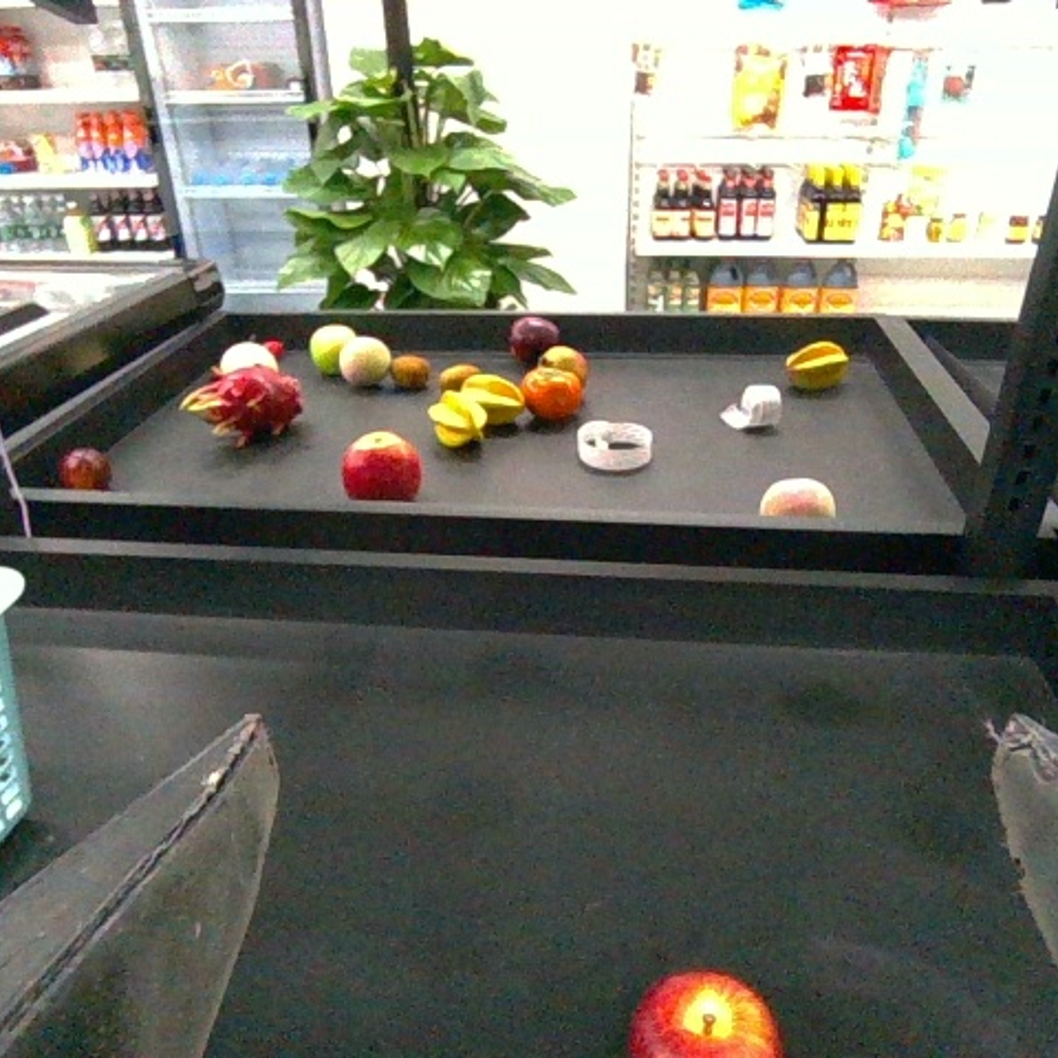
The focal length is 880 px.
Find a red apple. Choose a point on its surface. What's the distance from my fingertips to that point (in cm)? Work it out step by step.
Where the fingertips would meet: at (612, 737), depth ≈ 10.0 cm
Red apple: at (702, 1019), depth ≈ 44.4 cm
Forward = object depth − fingertip depth = 44.4 − 10.0 = 34.4 cm
Right of the fingertips ≈ 7.3 cm
Down from the fingertips ≈ 22.2 cm
Distance = √(forward² + right² + down²) = √(34.4² + 7.3² + 22.2²) = 41.6 cm
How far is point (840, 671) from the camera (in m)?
0.769
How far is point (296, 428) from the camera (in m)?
1.255
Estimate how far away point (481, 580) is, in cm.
81.2
